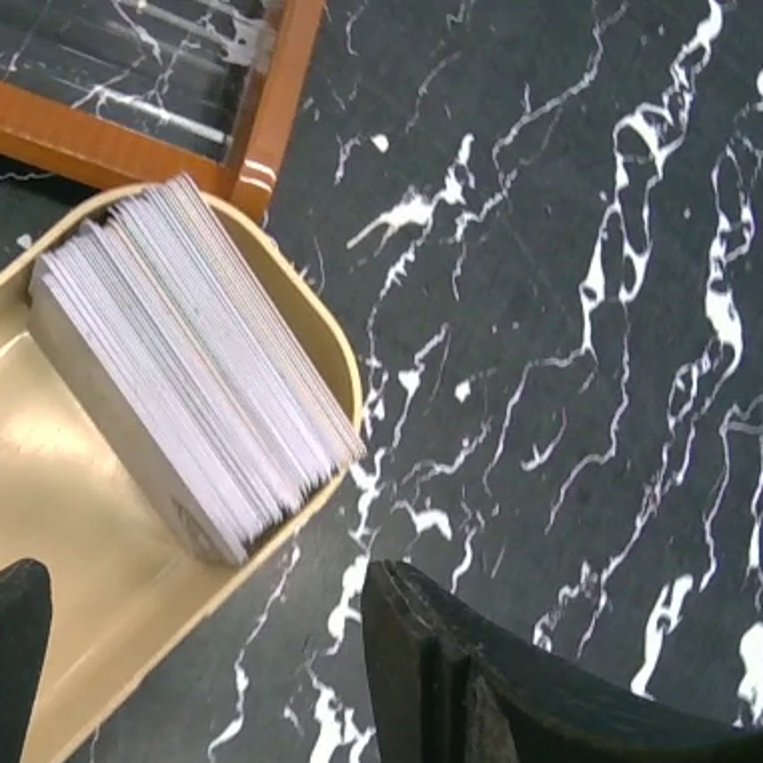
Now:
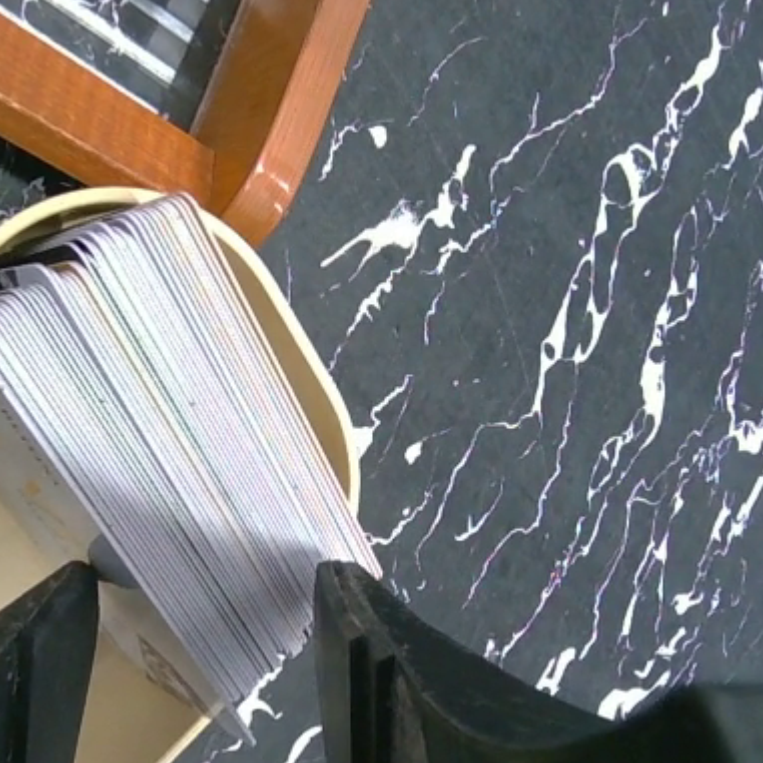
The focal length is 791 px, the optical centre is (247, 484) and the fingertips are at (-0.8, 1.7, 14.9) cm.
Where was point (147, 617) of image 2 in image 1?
[169, 475]
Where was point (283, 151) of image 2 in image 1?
[259, 145]
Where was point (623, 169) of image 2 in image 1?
[635, 129]
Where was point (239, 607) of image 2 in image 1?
[241, 463]
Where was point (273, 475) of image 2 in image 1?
[261, 361]
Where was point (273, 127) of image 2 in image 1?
[252, 132]
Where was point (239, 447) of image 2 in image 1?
[234, 341]
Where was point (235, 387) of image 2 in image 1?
[227, 298]
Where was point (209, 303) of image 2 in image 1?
[203, 240]
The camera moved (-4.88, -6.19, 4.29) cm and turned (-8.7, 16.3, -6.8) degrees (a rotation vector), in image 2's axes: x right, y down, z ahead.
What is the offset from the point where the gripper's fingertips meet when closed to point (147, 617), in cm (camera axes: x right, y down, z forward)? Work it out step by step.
Same point in image 1: (169, 475)
Lens distortion: small
With the camera's turn undone = (169, 475) rotated by (8.7, -16.3, 6.8) degrees = (-65, 324)
Shift in y = 324 − 617 = -293 px
Pixels from centre = 324 − 484 = -160 px
Depth = (focal length × move down − pixels from centre × move ahead) ÷ shift = (791 × (-6.19) − (-160) × 4.29) ÷ (-293) = (-4896.29 − (-686.4)) ÷ (-293) = -4209.89 ÷ (-293) = 14.4 cm
Right of the camera = (x − centre x) × depth ÷ focal length = (147 − 247) × 14.4 ÷ 791 = -1.8 cm
Down from the camera = (y − centre y) × depth ÷ focal length = (617 − 484) × 14.4 ÷ 791 = 2.4 cm
Offset = (right, down, depth) − fingertips = (-1.8, 2.4, 14.4) − (-0.8, 1.7, 14.9) = (-1.0, 0.7, -0.5) cm
Between the fingers? yes
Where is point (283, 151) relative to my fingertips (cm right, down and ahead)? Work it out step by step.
Same point in image 1: (259, 145)
Lens distortion: small
With the camera's turn undone = (259, 145) rotated by (8.7, -16.3, 6.8) degrees = (74, -32)
Shift in x = 74 − 283 = -209 px
Pixels from centre = 74 − 247 = -173 px
Depth = (focal length × move right − pixels from centre × move ahead) ÷ shift = (791 × (-4.88) − (-173) × 4.29) ÷ (-209) = (-3860.08 − (-742.17)) ÷ (-209) = -3117.91 ÷ (-209) = 14.9 cm
Right of the camera = (x − centre x) × depth ÷ focal length = (283 − 247) × 14.9 ÷ 791 = 0.7 cm
Down from the camera = (y − centre y) × depth ÷ focal length = (151 − 484) × 14.9 ÷ 791 = -6.3 cm
Offset = (right, down, depth) − fingertips = (0.7, -6.3, 14.9) − (-0.8, 1.7, 14.9) = (1.5, -8.0, 0.0) cm
Between the fingers? no
